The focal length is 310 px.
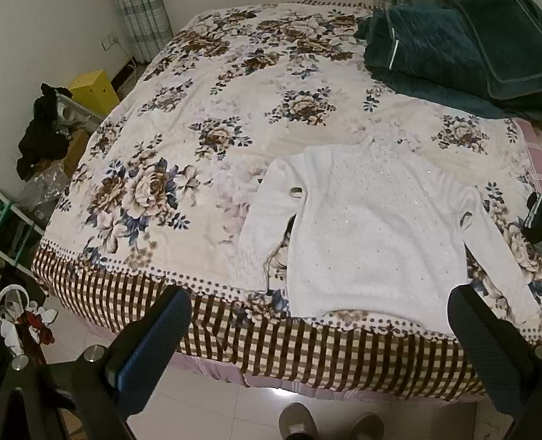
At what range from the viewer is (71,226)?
90.7 centimetres

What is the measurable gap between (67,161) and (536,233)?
2.161m

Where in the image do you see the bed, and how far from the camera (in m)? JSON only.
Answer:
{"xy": [196, 136], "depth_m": 1.011}

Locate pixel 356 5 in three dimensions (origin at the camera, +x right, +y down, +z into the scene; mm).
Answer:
(450, -1225, 1407)

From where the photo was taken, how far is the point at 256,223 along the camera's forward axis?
0.819 metres

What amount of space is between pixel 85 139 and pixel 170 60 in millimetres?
755

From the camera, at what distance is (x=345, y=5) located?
4.653 ft

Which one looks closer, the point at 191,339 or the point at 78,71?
the point at 191,339

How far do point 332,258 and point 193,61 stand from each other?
1.119 meters

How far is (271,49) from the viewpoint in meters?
1.230

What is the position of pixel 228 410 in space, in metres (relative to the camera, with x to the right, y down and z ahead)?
(-0.197, 0.752, 1.053)

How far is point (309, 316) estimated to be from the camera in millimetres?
679

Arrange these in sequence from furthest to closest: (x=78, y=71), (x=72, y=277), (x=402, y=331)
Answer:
(x=78, y=71) → (x=72, y=277) → (x=402, y=331)

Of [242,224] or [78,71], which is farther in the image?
[78,71]

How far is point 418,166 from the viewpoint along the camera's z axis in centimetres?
84.2

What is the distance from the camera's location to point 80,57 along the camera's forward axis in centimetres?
172.3

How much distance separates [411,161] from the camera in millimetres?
854

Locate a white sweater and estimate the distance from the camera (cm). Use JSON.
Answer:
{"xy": [382, 228], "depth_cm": 76.4}

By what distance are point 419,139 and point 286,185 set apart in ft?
1.539
